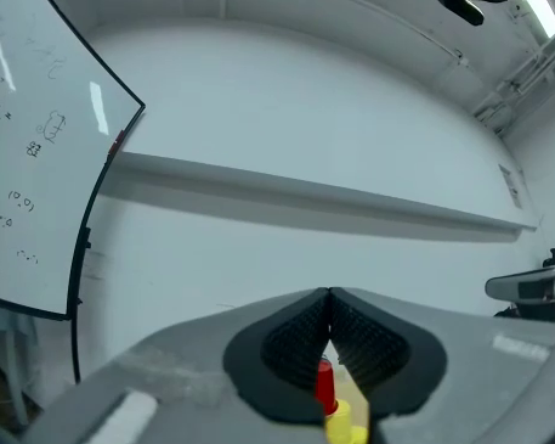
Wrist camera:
Work out how far the spot at pixel column 207, row 149 is from the camera's viewpoint. In inches, please.
27.2 inches
Which is nearer to the camera, would you say: the spot at pixel column 315, row 46 or the spot at pixel column 463, row 161?
the spot at pixel column 463, row 161
Is the spot at pixel column 173, row 268 nearer to the camera than the spot at pixel column 409, row 130, or the other way round?
the spot at pixel column 173, row 268
